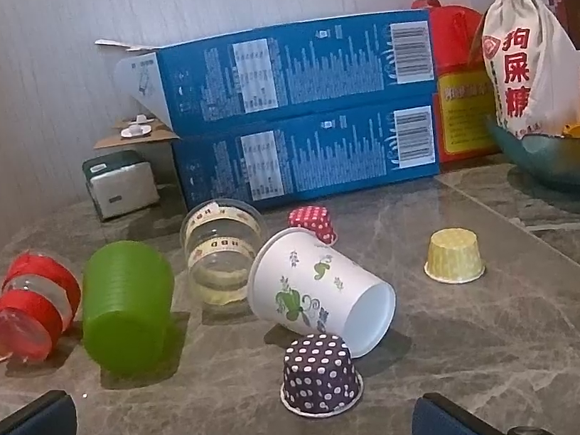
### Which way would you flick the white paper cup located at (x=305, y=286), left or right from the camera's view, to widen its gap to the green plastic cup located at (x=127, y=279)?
Right.

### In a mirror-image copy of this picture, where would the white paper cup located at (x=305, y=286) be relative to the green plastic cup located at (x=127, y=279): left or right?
Left.

